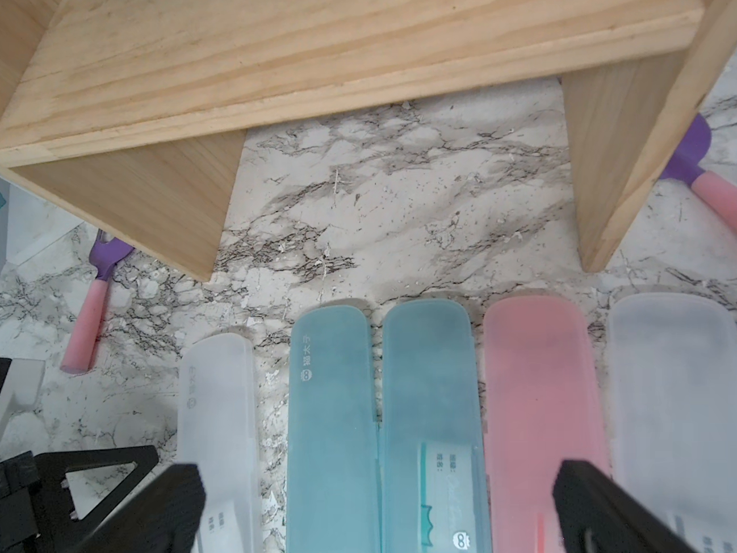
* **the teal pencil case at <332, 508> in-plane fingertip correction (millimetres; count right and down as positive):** [-29, 197]
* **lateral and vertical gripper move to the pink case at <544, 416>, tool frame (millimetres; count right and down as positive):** [126, 122]
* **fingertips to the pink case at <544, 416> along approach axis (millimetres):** 140
